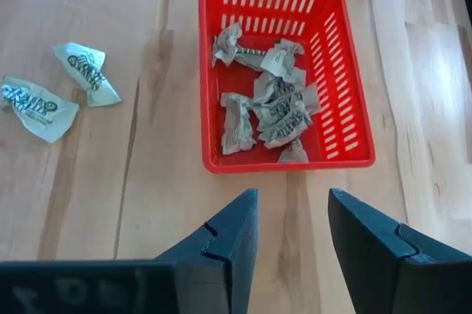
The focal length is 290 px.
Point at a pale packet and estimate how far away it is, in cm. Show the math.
Location: (238, 140)
Opposite edges: (238, 94), (239, 151)
Apparent size = √((239 − 238)² + (151 − 94)²) = 57 px
Real size ≈ 4.5 cm
Depth = focal length × real size / apparent size = 290 × 4.5 / 57 = 22.9 cm
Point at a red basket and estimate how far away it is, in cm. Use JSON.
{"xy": [308, 22], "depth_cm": 25.1}
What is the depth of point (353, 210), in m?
0.083
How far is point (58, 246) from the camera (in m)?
0.182
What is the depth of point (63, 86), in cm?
20.9
